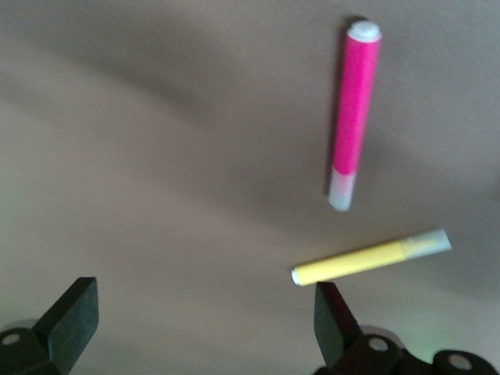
Which way, right or left, would I slide the gripper in a photo edit to move it toward the pink marker located at column 363, row 43?
Right.
Adding atmospheric haze in post, where far objects fade toward gray, which of the pink marker located at column 363, row 43 or the yellow marker located at column 429, row 243 would keep more of its original color?
The pink marker.
To focus on the pink marker located at column 363, row 43 instead of the yellow marker located at column 429, row 243, should a photographer set the lens farther or nearer?
Nearer.
Because of the pink marker located at column 363, row 43, which side of the frame is the risky lane, right or left?
Right.
